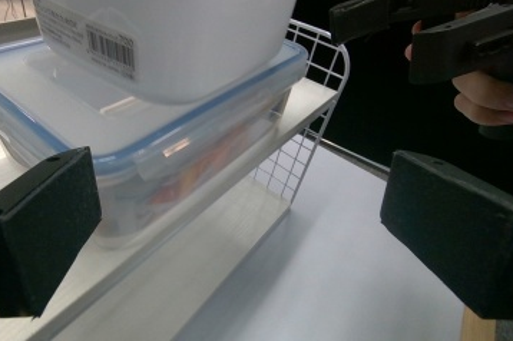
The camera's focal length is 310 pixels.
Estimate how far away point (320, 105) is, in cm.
31.1
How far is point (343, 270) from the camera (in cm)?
41.1
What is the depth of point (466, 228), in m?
0.064
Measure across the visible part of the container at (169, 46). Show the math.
Real span: about 12.5 cm
Opposite edges: (55, 50), (277, 50)
Span in pixels = 277 - 55 = 222 px
